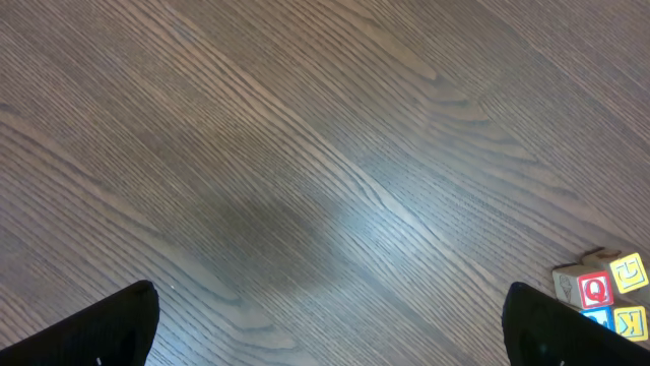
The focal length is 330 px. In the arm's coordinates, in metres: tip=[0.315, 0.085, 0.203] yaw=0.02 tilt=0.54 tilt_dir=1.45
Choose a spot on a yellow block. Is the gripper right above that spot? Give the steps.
Yellow block: at (631, 320)
Where the gripper would land: (304, 238)
Offset right in the image ≈ 0.294 m
Offset up in the image ≈ -0.068 m
Image right, in the arm's axes = (cos(yaw), sin(yaw)) = (cos(0.02), sin(0.02)) = (1.000, 0.020)
Image up, in the arm's axes = (-sin(yaw), cos(yaw)) = (-0.020, 1.000)
Move = offset right × image right + offset up × image up = 0.294 × (1.000, 0.020) + (-0.068) × (-0.020, 1.000) = (0.295, -0.062) m
New position = tip + move = (0.315, 0.085) + (0.295, -0.062) = (0.610, 0.023) m
Length of the move = √(0.295² + (-0.062)²) = 0.301 m
Lined up (within 0.02 m)? 0.301 ≥ 0.02, so no
